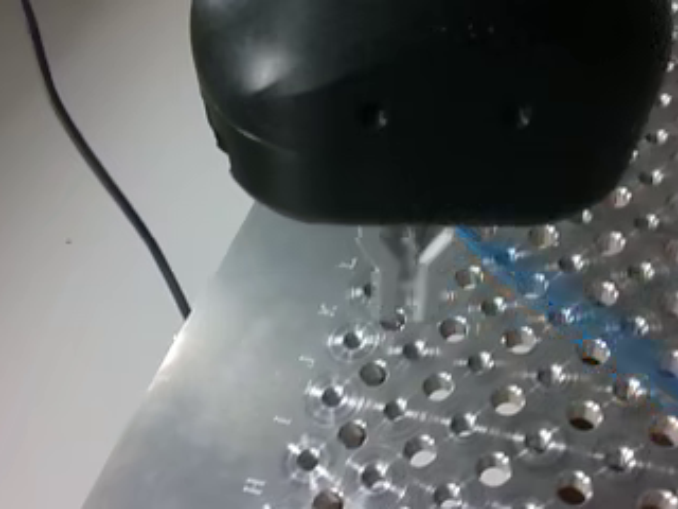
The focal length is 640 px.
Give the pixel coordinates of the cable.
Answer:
[81,145]

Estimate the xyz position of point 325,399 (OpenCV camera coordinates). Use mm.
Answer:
(-4, 44, 194)

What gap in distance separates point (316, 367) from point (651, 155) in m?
0.136

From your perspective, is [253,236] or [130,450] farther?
[253,236]

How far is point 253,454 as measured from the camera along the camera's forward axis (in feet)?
0.618

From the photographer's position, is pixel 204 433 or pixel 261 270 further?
pixel 261 270

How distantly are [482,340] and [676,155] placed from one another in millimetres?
97

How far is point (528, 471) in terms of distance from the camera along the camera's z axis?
6.56 inches

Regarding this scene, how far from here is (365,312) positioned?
210 mm

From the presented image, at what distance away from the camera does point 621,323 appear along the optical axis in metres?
0.185

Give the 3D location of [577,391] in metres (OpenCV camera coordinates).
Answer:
(0.066, 0.038, 0.176)

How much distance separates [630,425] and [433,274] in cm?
7.5

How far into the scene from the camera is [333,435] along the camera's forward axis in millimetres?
186

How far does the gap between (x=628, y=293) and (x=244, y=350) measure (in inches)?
4.78

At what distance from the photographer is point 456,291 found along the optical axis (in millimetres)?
206

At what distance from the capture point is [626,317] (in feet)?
0.609

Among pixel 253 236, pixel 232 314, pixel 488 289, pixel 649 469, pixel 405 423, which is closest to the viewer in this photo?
pixel 649 469

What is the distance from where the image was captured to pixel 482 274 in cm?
20.8
